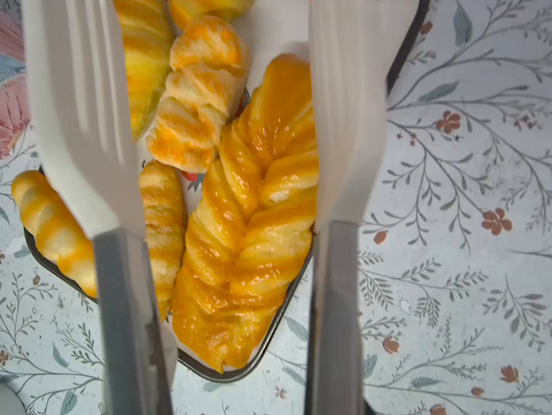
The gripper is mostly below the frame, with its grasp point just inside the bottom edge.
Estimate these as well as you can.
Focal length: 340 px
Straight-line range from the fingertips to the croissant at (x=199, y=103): 20.6cm.
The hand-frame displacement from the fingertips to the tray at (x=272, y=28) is 3.0cm right, 8.3cm up and 24.9cm forward.
